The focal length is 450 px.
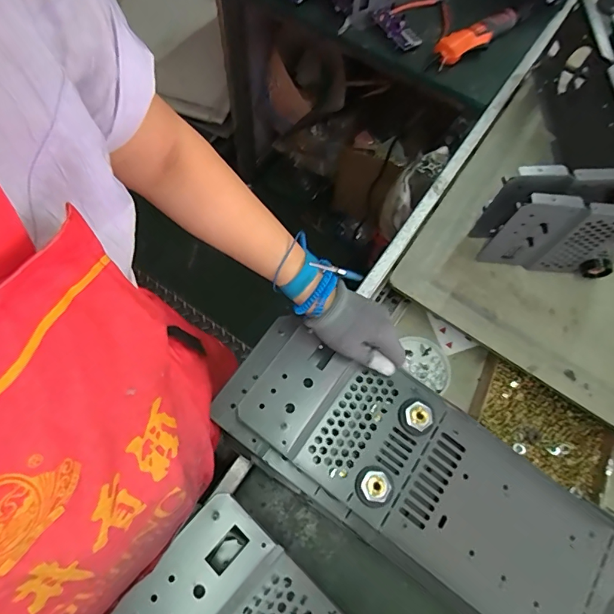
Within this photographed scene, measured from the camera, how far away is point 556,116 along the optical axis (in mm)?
806

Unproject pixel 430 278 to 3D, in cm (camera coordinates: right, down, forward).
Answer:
(18.0, -4.3, 66.0)

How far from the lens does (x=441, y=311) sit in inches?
25.54

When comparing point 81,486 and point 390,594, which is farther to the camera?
point 390,594

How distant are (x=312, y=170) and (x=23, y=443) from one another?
1.46 meters

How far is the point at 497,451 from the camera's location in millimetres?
500

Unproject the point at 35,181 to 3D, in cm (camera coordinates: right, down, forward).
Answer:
(-13.7, -6.3, 21.7)

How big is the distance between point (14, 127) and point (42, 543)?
211mm

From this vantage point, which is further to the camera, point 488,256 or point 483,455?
point 488,256

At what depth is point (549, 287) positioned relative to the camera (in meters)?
0.67

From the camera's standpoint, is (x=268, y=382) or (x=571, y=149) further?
(x=571, y=149)

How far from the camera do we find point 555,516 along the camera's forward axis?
0.49 meters

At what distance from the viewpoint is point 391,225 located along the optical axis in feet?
2.81

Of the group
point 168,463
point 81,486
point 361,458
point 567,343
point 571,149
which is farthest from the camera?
point 571,149

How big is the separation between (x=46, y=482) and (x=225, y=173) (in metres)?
0.30

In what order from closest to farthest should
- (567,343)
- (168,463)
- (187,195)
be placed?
(168,463) → (187,195) → (567,343)

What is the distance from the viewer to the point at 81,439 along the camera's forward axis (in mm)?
243

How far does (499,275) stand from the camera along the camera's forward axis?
2.194ft

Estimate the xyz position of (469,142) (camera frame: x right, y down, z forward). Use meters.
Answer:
(0.277, -0.282, 0.761)

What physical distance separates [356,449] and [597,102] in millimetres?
637

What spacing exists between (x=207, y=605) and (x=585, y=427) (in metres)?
0.54

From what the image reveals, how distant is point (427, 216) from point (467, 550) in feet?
1.55

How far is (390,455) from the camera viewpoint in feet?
1.58
